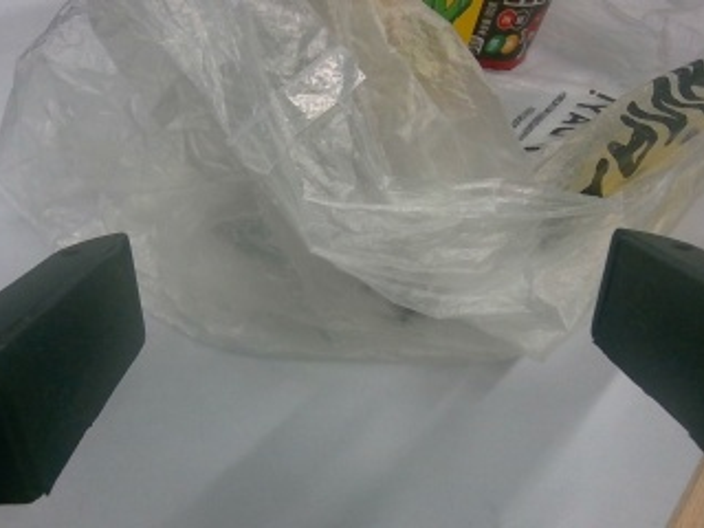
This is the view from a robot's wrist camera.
From this vantage point, how far off is point (256, 306) in mm?
Answer:
148 mm
What distance separates point (489, 463) from the camera in mm?
Answer:
136 mm
Given point (427, 498) and point (669, 375), return the one farther from the camera.
Answer:
Point (427, 498)
How far does the camera sit from point (254, 78) in mm?
Answer:
86 mm
